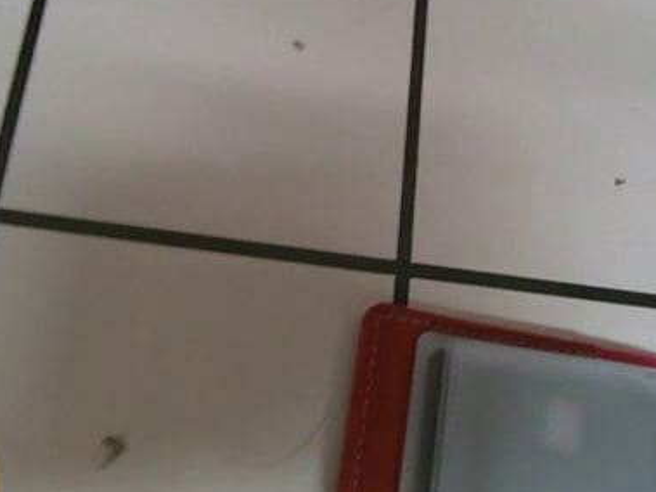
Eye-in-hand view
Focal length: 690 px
The z-distance from the camera to the spot at pixel (x=0, y=38) is 167 millimeters.
A string stretched from the spot at pixel (x=298, y=68) to the spot at pixel (x=0, y=38) would measure 75 millimeters.
The depth of the spot at pixel (x=511, y=361) is 164 millimeters.
Seen from the camera, the spot at pixel (x=298, y=68) lies at a depth of 177 millimeters.
The distance from the camera to the spot at pixel (x=437, y=170) is 177 millimeters.
Along the camera's viewing axis, the spot at pixel (x=317, y=402) is 160 millimeters out.
